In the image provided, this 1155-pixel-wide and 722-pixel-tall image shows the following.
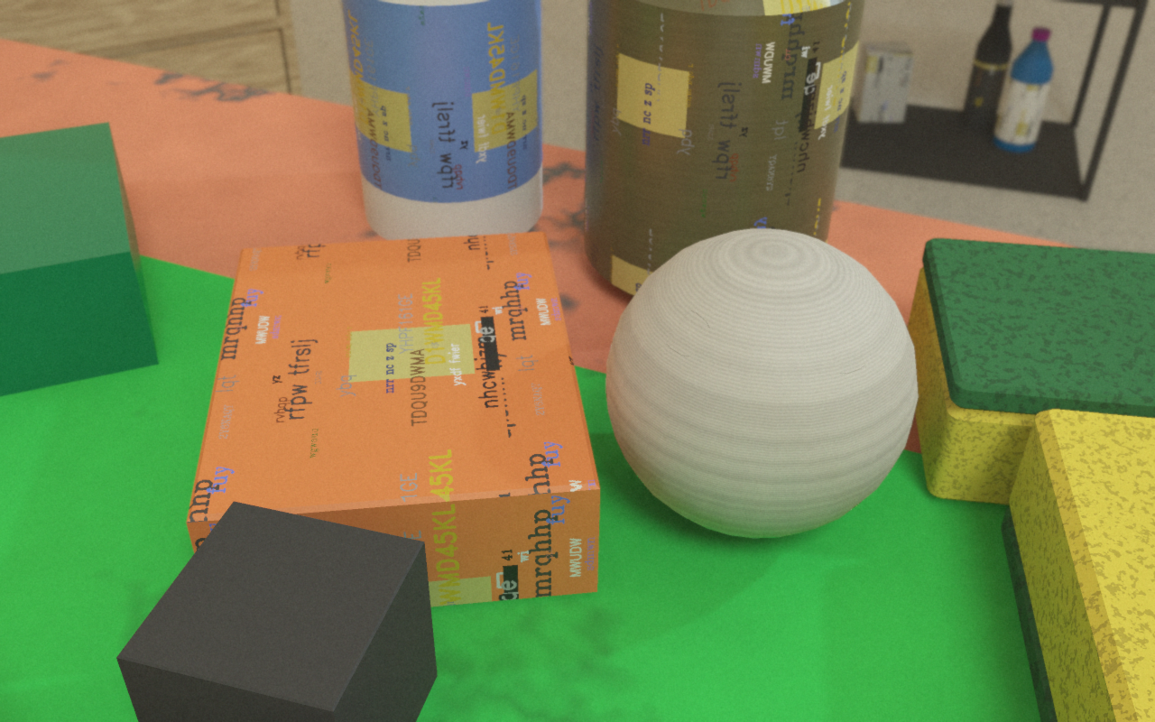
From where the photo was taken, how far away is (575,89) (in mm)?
2187

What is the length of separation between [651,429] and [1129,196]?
6.247 ft

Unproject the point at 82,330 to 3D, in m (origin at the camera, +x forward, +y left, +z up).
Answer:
(0.255, 0.108, 0.007)

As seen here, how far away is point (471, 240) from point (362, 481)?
3.18 inches

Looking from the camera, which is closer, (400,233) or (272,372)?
(272,372)

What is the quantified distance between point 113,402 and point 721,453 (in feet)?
0.462

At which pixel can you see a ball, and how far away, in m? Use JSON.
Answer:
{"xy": [762, 383], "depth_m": 0.188}

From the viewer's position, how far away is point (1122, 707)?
0.517ft

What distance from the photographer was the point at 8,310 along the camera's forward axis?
0.246m

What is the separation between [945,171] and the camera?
6.289 feet

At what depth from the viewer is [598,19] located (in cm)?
25.6

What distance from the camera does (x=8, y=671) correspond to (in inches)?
7.73

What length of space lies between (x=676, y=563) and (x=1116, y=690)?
0.081 m

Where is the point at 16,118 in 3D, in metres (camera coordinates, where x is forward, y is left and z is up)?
(0.375, 0.181, 0.078)

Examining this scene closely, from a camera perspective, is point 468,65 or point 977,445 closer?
point 977,445

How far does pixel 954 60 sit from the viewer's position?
2.319 m

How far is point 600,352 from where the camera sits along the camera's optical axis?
27.5 cm

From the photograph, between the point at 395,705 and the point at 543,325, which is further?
the point at 543,325
